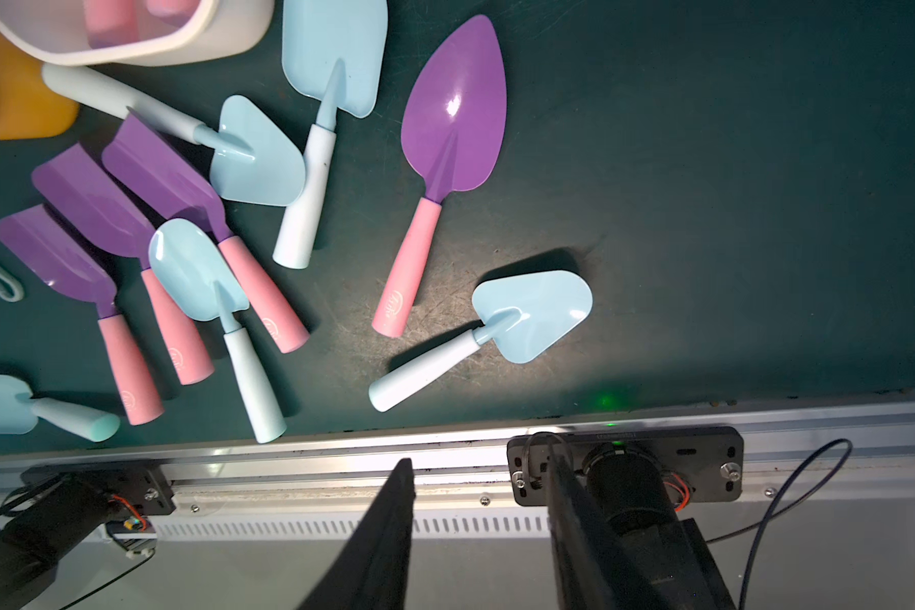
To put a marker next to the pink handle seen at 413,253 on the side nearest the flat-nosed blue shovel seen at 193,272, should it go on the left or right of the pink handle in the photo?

Left

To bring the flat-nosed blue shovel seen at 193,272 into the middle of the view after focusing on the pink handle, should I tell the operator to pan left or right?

Left

